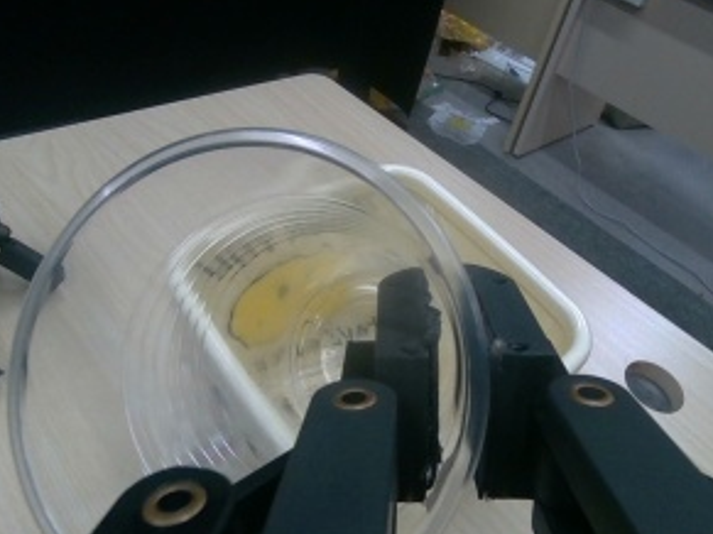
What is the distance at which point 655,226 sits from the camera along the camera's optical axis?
5.422 ft

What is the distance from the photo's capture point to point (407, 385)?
0.257ft

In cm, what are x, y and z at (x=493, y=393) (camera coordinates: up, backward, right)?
(-1.9, -7.9, 2.1)

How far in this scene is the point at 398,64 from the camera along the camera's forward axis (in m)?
1.701

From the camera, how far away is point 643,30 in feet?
4.470

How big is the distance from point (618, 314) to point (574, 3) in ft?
4.283

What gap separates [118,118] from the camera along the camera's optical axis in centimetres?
56.7

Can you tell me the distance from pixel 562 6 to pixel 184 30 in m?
1.029

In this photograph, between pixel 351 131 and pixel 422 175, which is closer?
pixel 422 175

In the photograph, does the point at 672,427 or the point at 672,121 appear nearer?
the point at 672,427

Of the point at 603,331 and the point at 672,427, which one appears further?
the point at 603,331

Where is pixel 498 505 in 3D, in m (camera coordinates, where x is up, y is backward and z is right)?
(-0.151, -0.329, 0.090)

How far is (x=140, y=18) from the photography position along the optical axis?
3.422ft

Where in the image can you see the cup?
(155, 334)

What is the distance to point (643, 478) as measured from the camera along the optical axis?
0.053 m

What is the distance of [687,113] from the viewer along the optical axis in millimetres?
1363

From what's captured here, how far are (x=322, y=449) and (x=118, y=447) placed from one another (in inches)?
12.22

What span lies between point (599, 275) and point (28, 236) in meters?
0.498
